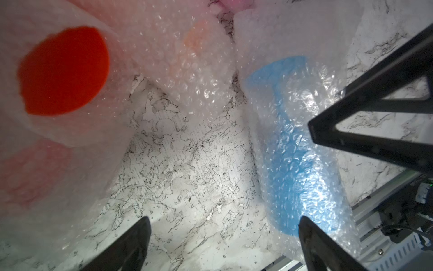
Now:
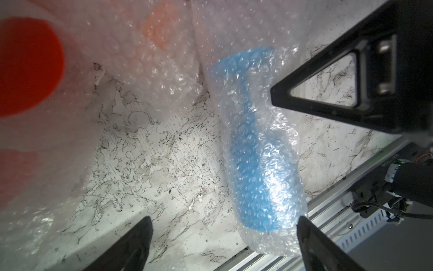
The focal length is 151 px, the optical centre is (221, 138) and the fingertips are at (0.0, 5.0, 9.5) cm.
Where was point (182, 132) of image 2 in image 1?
[204, 140]
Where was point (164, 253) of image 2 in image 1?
[179, 267]
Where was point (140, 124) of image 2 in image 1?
[166, 131]
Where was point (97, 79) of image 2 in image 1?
[132, 88]
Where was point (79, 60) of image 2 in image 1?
[121, 69]
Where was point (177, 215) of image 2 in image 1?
[195, 225]
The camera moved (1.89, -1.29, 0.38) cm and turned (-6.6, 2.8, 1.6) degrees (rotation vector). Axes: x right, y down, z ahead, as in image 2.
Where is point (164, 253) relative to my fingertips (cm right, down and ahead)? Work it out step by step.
Match in image 1: (179, 267)
Lens distortion: small
Without the rotation = (179, 267) rotated by (6.6, -2.8, -1.6) degrees = (178, 242)
Disparity in x = 178 - 164 = 14 px
Pixels from centre = 178 - 221 = -43 px
Depth = (focal length × move right - pixels from centre × move ahead) / disparity = (151 × 1.89 - (-43) × 0.38) / 14 = (285.39 - (-16.34)) / 14 = 301.73 / 14 = 21.6 cm
Right of the camera ≈ -8.1 cm
Down from the camera ≈ 15.5 cm
Offset = (right, down, depth) - fingertips = (-8.1, 15.5, 21.6) - (0.0, 5.0, 9.5) = (-8.1, 10.5, 12.1) cm
Between the fingers? no
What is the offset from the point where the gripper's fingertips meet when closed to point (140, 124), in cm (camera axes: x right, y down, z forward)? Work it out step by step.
Match in image 1: (166, 131)
Lens distortion: small
Without the rotation = (166, 131) rotated by (6.6, -2.8, -1.6) degrees = (156, 115)
Disparity in x = 156 - 140 = 16 px
Pixels from centre = 156 - 221 = -65 px
Depth = (focal length × move right - pixels from centre × move ahead) / disparity = (151 × 1.89 - (-65) × 0.38) / 16 = (285.39 - (-24.7)) / 16 = 310.09 / 16 = 19.4 cm
Right of the camera ≈ -10.4 cm
Down from the camera ≈ -1.6 cm
Offset = (right, down, depth) - fingertips = (-10.4, -1.6, 19.4) - (0.0, 5.0, 9.5) = (-10.4, -6.6, 9.9) cm
Between the fingers? no
